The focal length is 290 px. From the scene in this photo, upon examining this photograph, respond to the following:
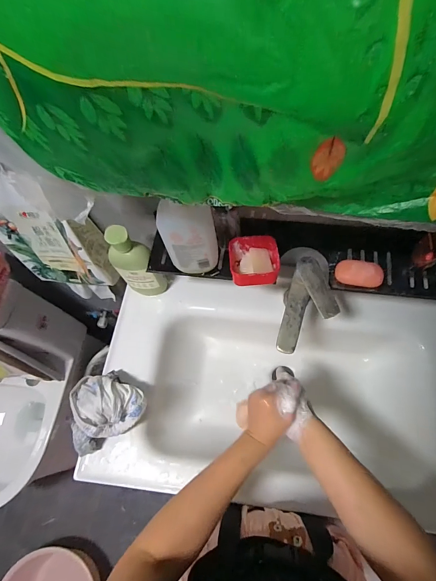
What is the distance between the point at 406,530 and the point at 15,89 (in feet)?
1.659

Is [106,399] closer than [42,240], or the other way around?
[106,399]

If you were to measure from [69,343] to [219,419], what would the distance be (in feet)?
2.085

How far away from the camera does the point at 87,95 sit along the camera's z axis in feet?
0.638

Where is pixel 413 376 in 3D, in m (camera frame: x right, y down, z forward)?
(0.441, 0.196, 0.604)

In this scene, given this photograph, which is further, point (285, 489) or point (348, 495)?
point (285, 489)

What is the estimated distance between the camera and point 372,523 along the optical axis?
29.7cm

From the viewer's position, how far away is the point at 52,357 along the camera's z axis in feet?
3.282

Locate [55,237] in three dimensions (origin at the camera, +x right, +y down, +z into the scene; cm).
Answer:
(-33.0, -10.0, 64.6)

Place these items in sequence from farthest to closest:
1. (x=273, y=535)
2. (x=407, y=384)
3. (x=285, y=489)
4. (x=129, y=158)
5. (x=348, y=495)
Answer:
(x=407, y=384) > (x=285, y=489) > (x=273, y=535) > (x=348, y=495) > (x=129, y=158)

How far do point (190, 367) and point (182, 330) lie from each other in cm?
10.0

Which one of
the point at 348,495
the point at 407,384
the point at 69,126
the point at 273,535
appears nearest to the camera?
the point at 69,126

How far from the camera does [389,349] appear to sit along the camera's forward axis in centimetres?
64.7

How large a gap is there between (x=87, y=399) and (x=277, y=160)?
0.524m

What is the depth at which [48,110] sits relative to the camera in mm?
206

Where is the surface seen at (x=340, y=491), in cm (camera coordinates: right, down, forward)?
(16.1, 26.5, 33.9)

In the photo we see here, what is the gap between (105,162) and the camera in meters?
0.255

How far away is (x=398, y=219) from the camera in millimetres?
297

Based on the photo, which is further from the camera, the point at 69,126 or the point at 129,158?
the point at 129,158

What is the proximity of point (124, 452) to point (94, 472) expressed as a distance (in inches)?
2.50

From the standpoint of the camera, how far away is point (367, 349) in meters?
0.673

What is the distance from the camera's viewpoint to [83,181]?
294mm
